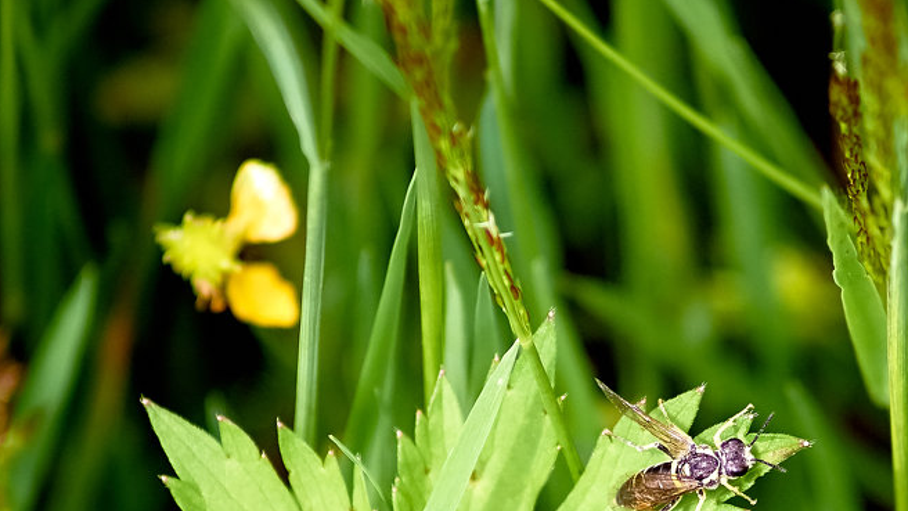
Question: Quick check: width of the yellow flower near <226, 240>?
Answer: 0.016 metres

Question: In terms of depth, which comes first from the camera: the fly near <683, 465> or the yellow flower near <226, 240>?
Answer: The fly

